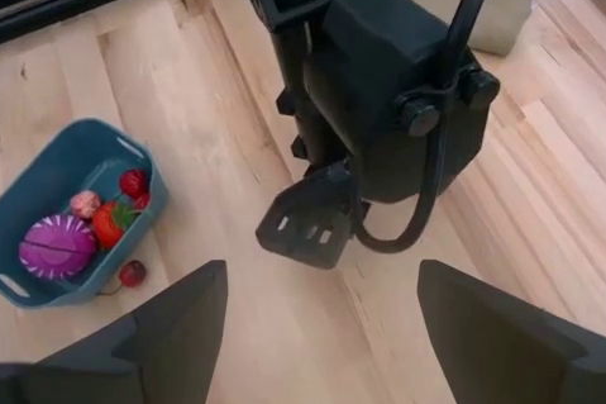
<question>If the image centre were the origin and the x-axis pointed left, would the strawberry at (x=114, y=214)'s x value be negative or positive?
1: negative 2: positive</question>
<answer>2</answer>
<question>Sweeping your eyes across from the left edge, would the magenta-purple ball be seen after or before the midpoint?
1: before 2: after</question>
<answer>1</answer>
